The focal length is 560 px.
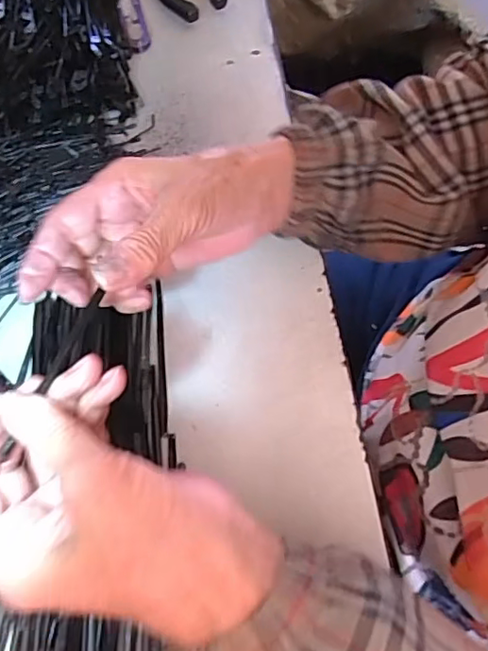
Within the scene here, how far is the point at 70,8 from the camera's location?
408mm

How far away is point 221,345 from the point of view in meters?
0.355

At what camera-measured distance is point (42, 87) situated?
38.1 cm

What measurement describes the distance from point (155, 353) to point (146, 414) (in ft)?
0.121

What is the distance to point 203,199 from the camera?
0.274 metres

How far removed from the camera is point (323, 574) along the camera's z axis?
23.2 centimetres

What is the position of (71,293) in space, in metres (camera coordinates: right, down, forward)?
(-0.088, -0.017, 0.282)

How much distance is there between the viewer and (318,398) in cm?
34.6

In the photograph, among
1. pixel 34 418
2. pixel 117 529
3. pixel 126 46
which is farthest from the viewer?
pixel 126 46

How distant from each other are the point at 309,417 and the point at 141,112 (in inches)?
10.12

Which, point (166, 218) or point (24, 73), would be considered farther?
point (24, 73)

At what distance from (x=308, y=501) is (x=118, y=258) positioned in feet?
0.548

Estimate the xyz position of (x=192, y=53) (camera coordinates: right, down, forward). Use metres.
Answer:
(-0.043, -0.229, 0.444)

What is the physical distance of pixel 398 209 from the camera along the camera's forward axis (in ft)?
1.112

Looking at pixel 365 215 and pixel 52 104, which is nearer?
pixel 365 215

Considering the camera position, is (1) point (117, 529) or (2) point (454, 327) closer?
(1) point (117, 529)

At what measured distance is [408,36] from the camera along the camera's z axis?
2.748ft

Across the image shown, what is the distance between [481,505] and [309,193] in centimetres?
18.3

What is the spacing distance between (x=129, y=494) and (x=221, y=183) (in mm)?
153

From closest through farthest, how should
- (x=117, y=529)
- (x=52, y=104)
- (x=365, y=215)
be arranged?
1. (x=117, y=529)
2. (x=365, y=215)
3. (x=52, y=104)

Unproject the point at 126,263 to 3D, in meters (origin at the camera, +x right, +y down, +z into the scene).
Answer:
(-0.055, -0.029, 0.256)

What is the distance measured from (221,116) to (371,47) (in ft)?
1.945

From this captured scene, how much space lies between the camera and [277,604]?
219 millimetres
